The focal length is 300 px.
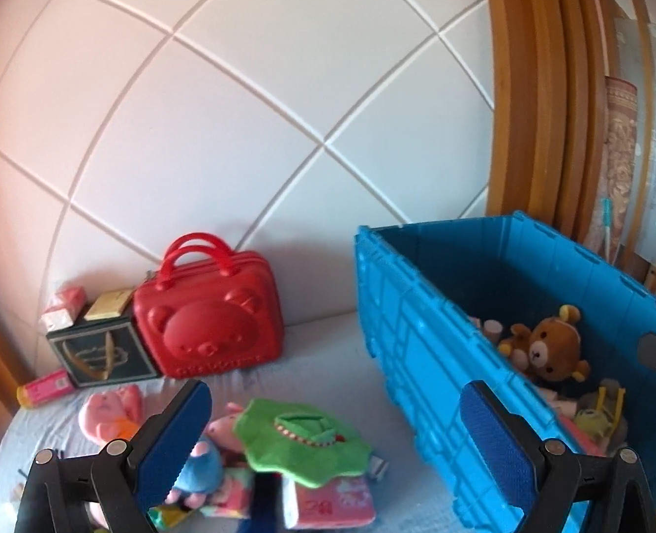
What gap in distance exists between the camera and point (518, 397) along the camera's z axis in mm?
197

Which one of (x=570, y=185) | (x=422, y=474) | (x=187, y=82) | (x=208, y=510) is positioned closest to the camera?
(x=208, y=510)

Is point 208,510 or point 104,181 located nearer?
point 208,510

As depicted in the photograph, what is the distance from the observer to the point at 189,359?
56.0 cm

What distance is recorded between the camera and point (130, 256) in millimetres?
599

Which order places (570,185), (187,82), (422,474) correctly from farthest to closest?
(570,185) > (187,82) > (422,474)

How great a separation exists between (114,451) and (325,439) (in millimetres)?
393

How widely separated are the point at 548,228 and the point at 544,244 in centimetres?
3.5

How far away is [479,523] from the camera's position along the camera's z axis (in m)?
0.22

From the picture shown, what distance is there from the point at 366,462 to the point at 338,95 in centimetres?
69.0

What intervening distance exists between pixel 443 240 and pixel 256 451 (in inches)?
19.99

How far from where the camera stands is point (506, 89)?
0.55 m

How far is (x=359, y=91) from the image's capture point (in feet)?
1.93

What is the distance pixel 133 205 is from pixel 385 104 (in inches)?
23.72

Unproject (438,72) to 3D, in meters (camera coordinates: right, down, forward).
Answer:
(0.264, -0.489, 0.603)

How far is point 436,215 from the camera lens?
78.0cm

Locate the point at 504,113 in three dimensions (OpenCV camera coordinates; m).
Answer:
(0.426, -0.388, 0.585)

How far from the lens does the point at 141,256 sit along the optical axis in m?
0.61

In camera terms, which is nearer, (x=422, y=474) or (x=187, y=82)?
(x=422, y=474)

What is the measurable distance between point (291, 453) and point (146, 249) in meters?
0.54

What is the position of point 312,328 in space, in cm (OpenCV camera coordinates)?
(-4.0, 15.9, 76.7)

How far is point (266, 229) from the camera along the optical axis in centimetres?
67.5

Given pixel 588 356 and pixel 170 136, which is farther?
pixel 170 136
